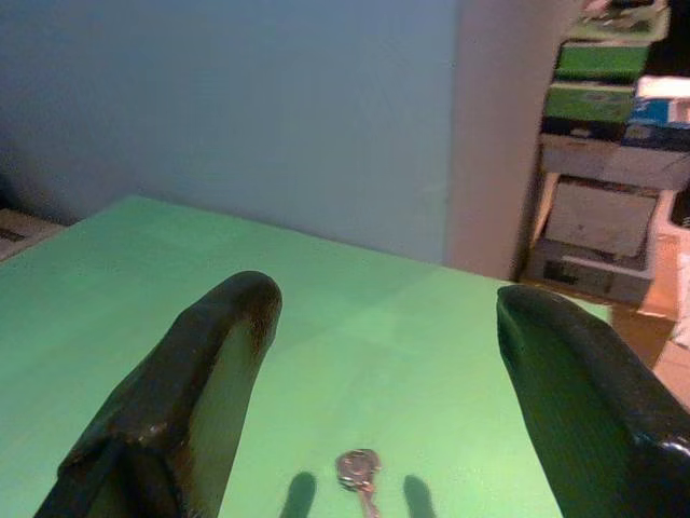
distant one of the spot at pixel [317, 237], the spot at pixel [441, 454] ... The spot at pixel [317, 237]
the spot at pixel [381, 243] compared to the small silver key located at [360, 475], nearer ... The small silver key located at [360, 475]
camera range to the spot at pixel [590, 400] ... 7 centimeters
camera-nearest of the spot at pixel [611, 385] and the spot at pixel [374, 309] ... The spot at pixel [611, 385]
